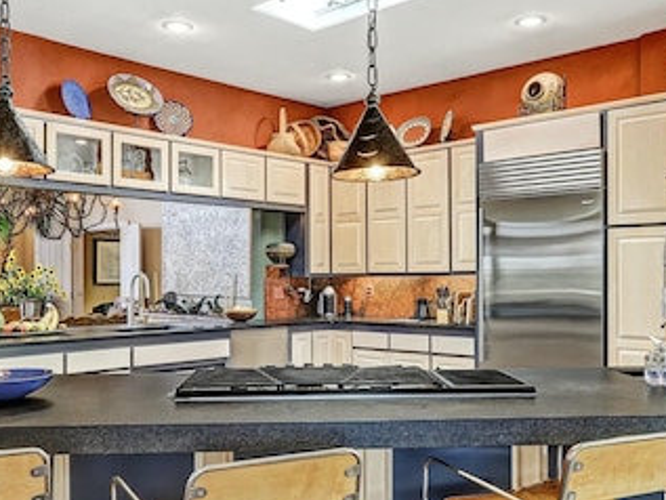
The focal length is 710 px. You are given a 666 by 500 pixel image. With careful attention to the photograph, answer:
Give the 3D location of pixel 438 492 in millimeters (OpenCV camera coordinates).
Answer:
(337, 779, 2248)

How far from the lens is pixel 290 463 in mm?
1608

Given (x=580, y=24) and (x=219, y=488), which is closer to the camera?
(x=219, y=488)

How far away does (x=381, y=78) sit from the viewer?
5.84m

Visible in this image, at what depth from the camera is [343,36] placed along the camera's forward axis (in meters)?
4.77

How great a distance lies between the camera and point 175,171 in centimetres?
525

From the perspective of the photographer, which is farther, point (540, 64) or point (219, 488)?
point (540, 64)

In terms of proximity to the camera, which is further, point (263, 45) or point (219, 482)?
point (263, 45)

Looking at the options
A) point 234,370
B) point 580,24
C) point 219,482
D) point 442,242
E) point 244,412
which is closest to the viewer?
point 219,482

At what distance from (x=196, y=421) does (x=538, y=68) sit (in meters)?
4.35

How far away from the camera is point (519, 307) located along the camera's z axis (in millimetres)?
4851

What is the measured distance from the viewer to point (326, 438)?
1854mm

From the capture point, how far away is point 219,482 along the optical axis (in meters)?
1.55

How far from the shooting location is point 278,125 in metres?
6.37

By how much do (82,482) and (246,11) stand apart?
10.1ft

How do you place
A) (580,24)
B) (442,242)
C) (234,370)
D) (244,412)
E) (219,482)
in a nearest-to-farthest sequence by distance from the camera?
1. (219,482)
2. (244,412)
3. (234,370)
4. (580,24)
5. (442,242)

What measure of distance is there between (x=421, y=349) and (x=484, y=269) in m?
0.81

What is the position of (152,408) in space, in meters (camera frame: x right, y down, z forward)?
(-0.51, 0.45, 2.03)

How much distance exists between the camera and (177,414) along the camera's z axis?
194 centimetres

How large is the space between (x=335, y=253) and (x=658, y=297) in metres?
2.80

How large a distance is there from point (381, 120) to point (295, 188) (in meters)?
3.46

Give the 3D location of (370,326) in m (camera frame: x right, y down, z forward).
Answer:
(0.31, 0.62, 5.68)

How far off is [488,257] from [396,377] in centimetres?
283
